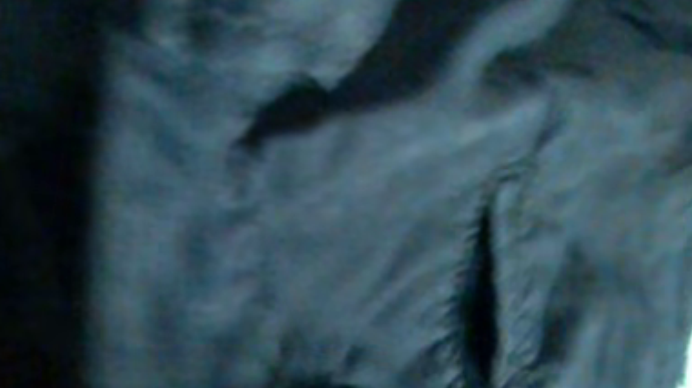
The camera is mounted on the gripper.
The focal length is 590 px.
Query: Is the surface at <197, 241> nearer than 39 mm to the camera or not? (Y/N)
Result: N
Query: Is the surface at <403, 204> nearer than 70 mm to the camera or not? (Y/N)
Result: N
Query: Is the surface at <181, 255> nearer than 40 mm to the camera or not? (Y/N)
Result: N
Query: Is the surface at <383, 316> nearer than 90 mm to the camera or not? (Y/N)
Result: N
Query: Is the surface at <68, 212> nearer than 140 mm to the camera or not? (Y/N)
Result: Y
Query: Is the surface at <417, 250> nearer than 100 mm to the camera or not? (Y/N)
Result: N
